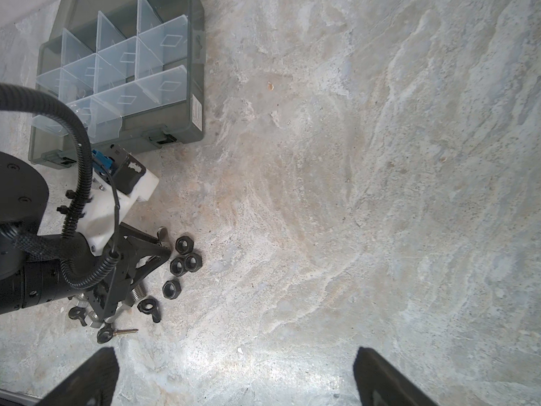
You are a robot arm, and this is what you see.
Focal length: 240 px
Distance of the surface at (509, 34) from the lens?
I'd estimate 27.6 cm.
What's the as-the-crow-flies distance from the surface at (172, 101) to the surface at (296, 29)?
It's about 18.7 cm.
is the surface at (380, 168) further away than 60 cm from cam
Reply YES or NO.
NO
